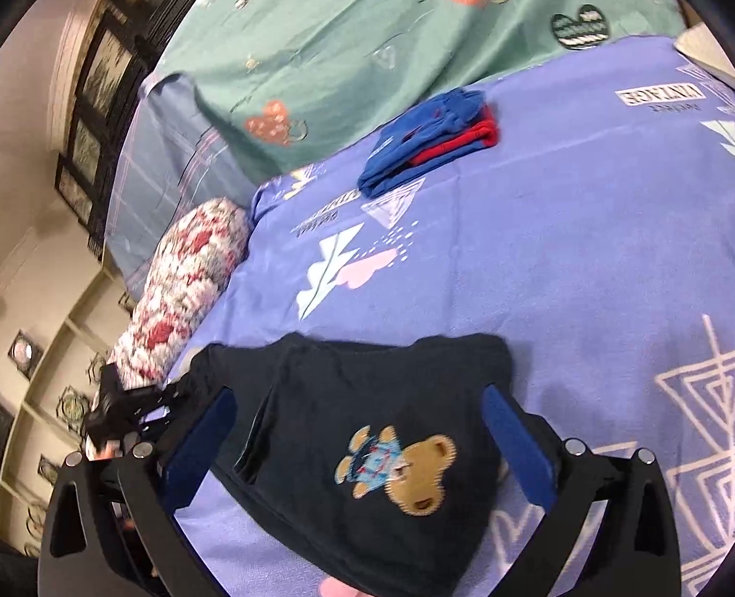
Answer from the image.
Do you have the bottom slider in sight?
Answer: no
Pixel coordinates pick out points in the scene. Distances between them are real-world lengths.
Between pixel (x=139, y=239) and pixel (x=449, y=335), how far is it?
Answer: 154.1 centimetres
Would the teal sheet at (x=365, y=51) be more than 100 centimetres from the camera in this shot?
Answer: no
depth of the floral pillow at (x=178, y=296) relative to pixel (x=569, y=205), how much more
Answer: 41.7 centimetres
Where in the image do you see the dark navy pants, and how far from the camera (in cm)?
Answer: (x=365, y=421), 18.0 centimetres
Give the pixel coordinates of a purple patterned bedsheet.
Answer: (x=582, y=258)
